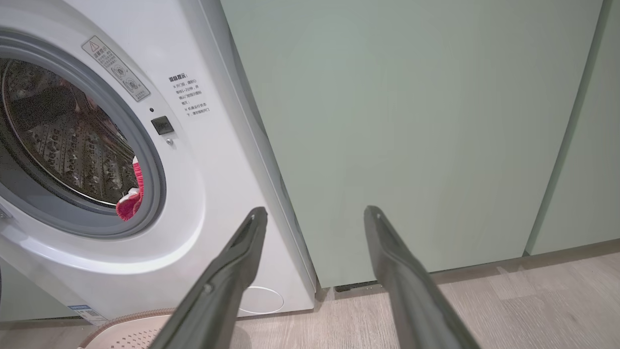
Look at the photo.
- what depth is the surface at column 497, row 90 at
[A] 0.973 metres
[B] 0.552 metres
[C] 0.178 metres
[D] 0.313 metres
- [D]
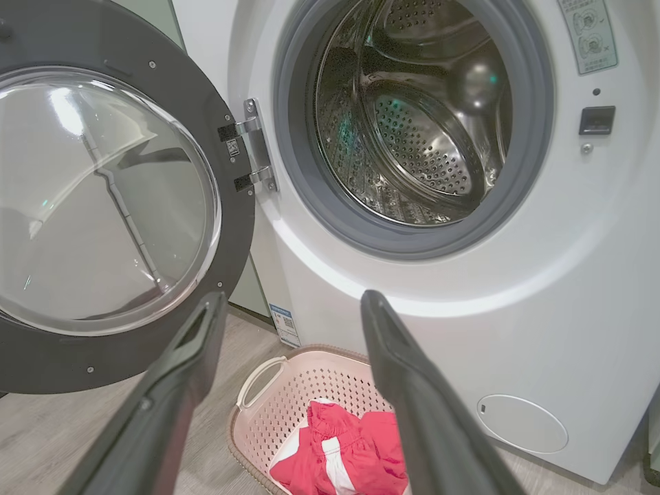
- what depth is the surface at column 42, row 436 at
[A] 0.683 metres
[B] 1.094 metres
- [A]
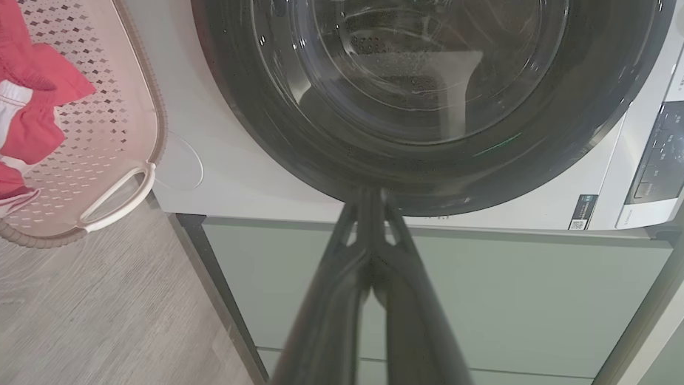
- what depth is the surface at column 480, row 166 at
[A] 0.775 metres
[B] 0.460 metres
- [B]
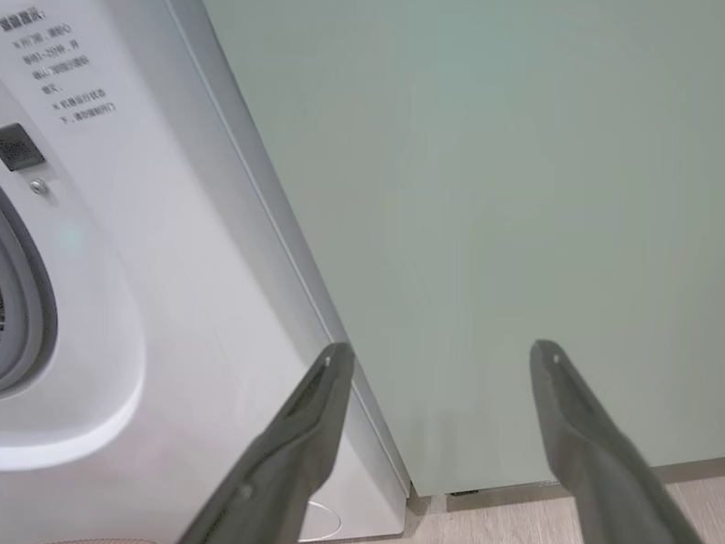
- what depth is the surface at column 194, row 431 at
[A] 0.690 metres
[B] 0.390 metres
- [B]
